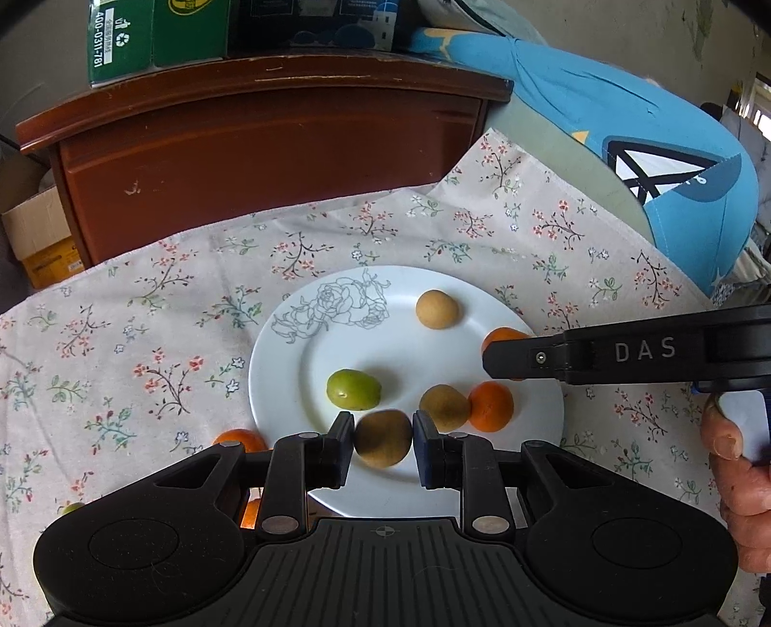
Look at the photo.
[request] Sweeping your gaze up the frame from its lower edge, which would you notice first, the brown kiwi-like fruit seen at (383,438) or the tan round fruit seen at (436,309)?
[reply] the brown kiwi-like fruit
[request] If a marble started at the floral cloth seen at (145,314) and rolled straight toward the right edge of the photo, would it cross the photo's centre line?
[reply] yes
